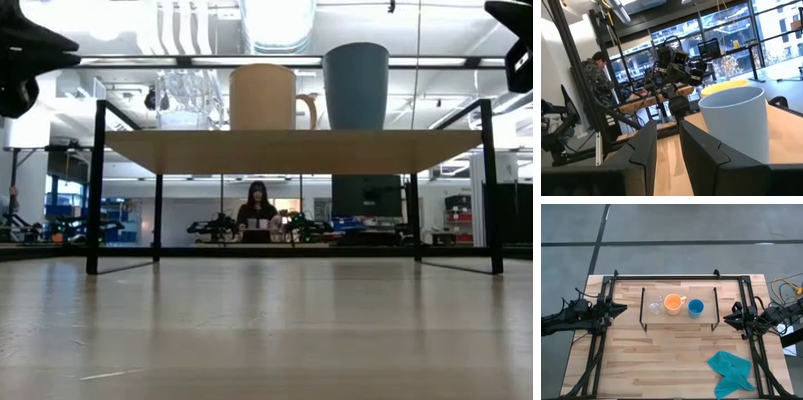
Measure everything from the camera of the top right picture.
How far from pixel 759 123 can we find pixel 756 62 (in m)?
4.953

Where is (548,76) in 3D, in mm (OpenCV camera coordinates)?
(-2463, -421, 3324)

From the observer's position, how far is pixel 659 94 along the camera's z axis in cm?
177.7

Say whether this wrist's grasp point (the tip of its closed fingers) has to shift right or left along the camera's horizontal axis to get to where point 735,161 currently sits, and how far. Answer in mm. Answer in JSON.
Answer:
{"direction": "right", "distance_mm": 22}

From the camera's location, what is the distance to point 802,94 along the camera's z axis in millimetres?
3041

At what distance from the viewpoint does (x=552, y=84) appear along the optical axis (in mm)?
3341

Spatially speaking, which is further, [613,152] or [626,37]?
[626,37]

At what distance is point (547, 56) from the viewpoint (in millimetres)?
3285

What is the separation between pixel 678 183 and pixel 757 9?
5.014 m

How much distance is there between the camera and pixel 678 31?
4.481 meters

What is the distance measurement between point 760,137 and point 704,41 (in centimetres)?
456.8

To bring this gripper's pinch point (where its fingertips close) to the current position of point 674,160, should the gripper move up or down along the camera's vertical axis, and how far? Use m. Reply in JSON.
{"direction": "down", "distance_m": 0.187}

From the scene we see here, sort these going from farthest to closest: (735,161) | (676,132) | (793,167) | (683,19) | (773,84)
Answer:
1. (683,19)
2. (773,84)
3. (676,132)
4. (735,161)
5. (793,167)

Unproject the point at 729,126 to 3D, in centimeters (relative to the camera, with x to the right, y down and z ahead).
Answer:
(6.2, 3.1, 20.2)

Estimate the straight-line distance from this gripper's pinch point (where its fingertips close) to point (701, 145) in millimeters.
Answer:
35

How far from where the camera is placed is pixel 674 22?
4446 millimetres

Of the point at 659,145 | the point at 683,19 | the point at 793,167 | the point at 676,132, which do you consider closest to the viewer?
the point at 793,167

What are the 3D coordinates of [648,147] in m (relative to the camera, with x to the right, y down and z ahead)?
(-0.009, 0.020, 0.070)

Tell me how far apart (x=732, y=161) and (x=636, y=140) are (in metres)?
0.039

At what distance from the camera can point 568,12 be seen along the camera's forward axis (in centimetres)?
378.9

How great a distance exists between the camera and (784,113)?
37.1cm

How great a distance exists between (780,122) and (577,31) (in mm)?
4883

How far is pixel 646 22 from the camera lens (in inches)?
174.08

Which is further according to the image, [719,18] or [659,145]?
[719,18]

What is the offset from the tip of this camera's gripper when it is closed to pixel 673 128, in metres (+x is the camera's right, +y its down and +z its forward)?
(0.006, 0.122, 0.707)

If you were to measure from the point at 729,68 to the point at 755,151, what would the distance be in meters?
4.706

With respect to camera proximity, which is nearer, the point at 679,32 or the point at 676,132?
the point at 676,132
